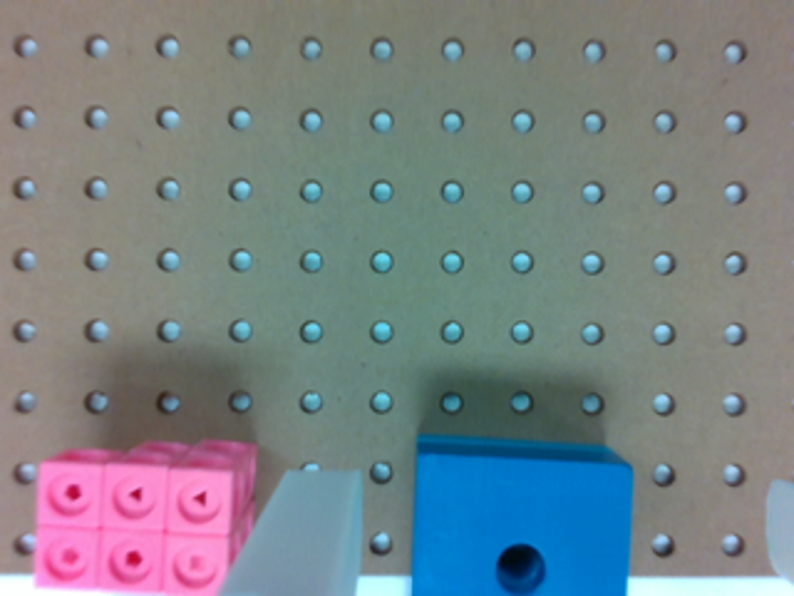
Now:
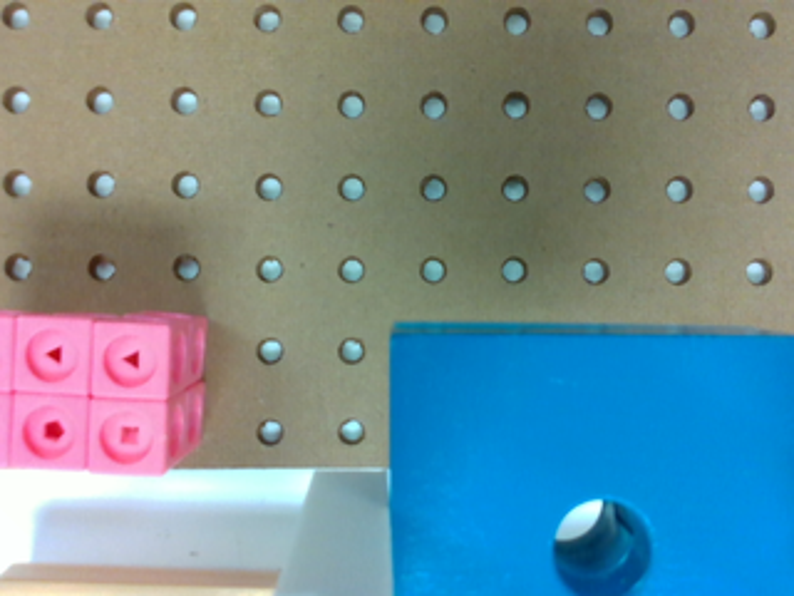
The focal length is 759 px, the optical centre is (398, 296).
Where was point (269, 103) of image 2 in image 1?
[311, 259]
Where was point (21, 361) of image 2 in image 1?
[108, 501]
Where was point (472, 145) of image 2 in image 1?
[485, 295]
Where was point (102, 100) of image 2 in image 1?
[170, 259]
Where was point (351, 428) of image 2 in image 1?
[380, 539]
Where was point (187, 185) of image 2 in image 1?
[241, 329]
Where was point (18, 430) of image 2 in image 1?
[105, 560]
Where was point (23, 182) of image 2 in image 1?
[100, 328]
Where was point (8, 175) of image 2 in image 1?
[88, 322]
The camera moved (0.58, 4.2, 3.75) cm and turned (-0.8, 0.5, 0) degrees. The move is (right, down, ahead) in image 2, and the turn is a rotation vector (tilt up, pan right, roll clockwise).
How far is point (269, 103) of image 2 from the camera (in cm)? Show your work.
In image 1: (311, 259)
Lens distortion: small
With the camera's turn undone = (311, 259) rotated by (0.8, -0.5, 0) degrees = (304, 248)
Disparity in y = 248 − 103 = 145 px
Pixels from centre = 248 − 296 = -48 px
Depth = (focal length × move down − pixels from centre × move ahead) ÷ disparity = (759 × 4.2 − (-48) × 3.75) ÷ 145 = (3187.8 − (-180)) ÷ 145 = 3367.8 ÷ 145 = 23.2 cm
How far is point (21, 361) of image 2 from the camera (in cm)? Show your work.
In image 1: (108, 501)
Lens distortion: small
With the camera's turn undone = (108, 501) rotated by (0.8, -0.5, 0) degrees = (101, 490)
Disparity in y = 490 − 361 = 129 px
Pixels from centre = 490 − 296 = 194 px
Depth = (focal length × move down − pixels from centre × move ahead) ÷ disparity = (759 × 4.2 − 194 × 3.75) ÷ 129 = (3187.8 − 727.5) ÷ 129 = 2460.3 ÷ 129 = 19.1 cm
